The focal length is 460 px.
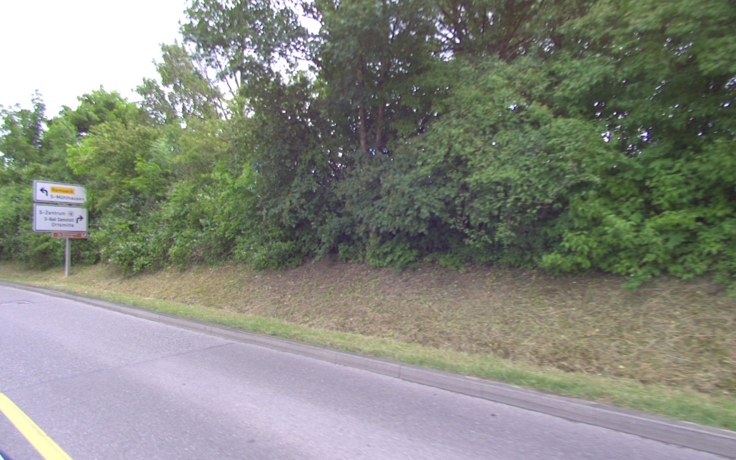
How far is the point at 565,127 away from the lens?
5893 millimetres

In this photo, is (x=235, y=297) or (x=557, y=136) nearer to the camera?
(x=557, y=136)

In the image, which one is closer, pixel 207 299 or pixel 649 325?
pixel 649 325

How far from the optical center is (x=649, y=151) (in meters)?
6.09

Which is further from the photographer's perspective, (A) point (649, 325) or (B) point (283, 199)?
(B) point (283, 199)

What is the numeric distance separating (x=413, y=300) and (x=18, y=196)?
22.8 metres

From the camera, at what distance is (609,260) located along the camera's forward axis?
621cm

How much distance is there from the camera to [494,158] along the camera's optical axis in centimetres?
648

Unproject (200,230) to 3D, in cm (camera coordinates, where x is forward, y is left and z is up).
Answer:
(1359, 491, -3)

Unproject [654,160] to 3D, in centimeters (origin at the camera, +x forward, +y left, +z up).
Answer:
(592, -369, 86)

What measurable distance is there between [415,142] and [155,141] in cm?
1354

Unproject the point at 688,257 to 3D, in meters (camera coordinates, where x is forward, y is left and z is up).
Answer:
(5.69, -4.00, -0.34)

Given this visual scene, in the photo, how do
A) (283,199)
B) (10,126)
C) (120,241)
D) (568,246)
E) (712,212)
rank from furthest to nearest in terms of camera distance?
1. (10,126)
2. (120,241)
3. (283,199)
4. (568,246)
5. (712,212)

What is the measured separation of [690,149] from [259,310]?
7.74 metres

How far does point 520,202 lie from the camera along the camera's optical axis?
6.06m

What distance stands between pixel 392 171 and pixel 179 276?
838 centimetres

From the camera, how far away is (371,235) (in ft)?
30.4

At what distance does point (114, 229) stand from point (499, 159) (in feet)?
47.5

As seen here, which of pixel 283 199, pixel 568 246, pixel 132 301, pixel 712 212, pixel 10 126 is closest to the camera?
pixel 712 212

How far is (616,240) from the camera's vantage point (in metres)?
5.98

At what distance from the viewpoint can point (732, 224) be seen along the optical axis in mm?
5321

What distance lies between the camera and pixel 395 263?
8.84m

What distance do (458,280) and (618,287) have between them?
237cm
